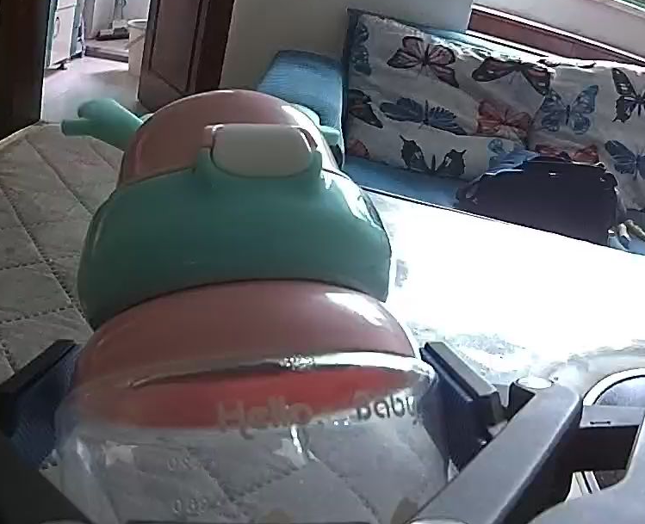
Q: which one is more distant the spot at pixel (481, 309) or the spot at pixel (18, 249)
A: The spot at pixel (481, 309) is the more distant one.
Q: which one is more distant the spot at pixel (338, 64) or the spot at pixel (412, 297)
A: The spot at pixel (338, 64) is the more distant one.
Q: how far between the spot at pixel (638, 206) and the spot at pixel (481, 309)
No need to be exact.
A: My estimate is 1.8 m.
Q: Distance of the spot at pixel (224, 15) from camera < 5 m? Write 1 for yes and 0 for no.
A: 1
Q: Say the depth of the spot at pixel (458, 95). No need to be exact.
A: Roughly 2.0 m.
